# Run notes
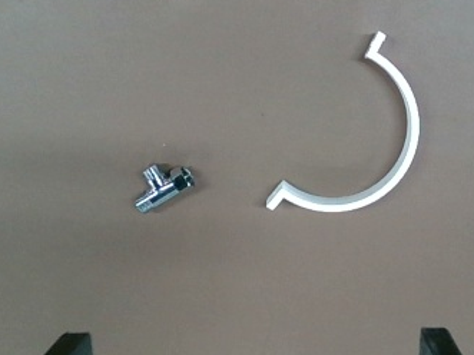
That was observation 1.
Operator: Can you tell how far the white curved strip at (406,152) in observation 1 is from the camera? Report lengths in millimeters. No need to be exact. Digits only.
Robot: 510
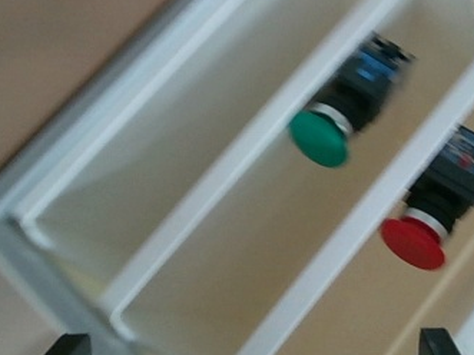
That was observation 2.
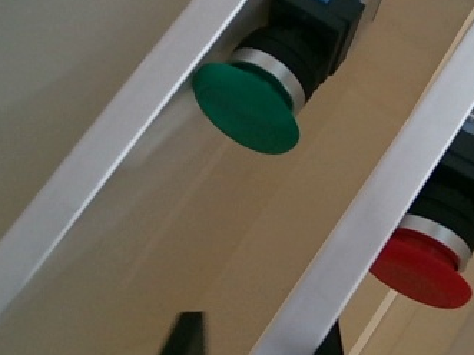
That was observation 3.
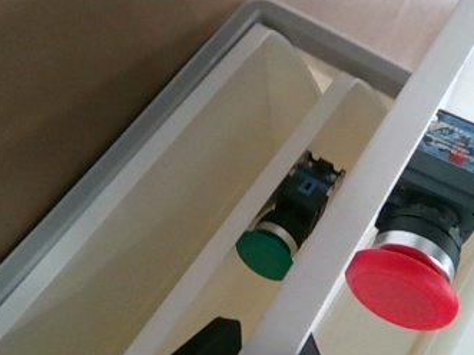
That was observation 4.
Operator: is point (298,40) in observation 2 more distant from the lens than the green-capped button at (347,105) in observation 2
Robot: Yes.
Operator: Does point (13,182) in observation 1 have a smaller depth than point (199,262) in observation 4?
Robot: No.
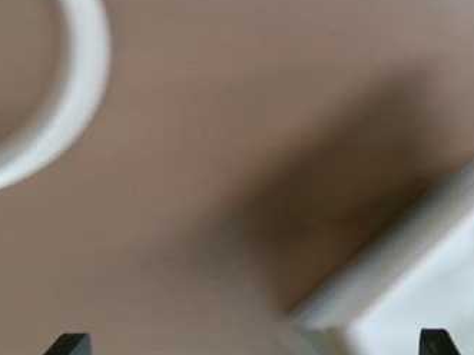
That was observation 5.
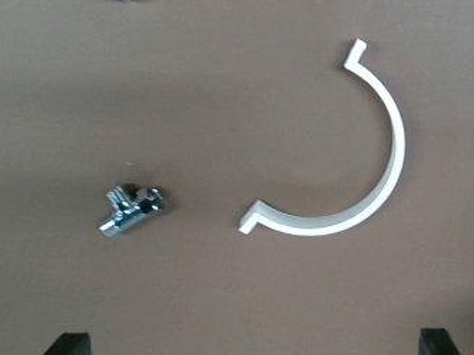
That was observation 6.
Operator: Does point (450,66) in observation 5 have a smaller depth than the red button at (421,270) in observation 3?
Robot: No.
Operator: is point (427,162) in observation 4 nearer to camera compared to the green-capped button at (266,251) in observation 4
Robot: Yes.
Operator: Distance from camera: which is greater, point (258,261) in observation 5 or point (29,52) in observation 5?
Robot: point (258,261) in observation 5
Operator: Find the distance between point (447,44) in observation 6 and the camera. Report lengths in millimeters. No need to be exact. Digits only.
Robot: 443
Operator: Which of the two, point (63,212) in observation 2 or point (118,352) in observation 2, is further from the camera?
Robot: point (63,212) in observation 2
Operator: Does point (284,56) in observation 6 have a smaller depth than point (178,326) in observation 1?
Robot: Yes.
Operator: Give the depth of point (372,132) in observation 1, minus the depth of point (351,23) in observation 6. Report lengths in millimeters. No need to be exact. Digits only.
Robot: 73
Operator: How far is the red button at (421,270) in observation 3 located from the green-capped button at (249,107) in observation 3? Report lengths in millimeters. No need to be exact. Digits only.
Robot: 73
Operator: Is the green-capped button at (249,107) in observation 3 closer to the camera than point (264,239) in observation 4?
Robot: Yes.
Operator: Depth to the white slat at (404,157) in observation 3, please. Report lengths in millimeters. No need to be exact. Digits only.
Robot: 132
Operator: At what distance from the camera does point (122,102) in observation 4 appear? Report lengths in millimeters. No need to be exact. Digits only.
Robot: 316
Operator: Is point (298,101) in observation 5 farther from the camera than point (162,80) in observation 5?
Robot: Yes.
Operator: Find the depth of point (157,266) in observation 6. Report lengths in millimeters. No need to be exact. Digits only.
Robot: 536
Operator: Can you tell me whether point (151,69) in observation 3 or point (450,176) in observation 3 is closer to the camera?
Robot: point (151,69) in observation 3
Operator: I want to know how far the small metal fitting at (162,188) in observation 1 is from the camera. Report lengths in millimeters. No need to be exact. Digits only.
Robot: 537
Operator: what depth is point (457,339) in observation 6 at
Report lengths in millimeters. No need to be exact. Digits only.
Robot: 517
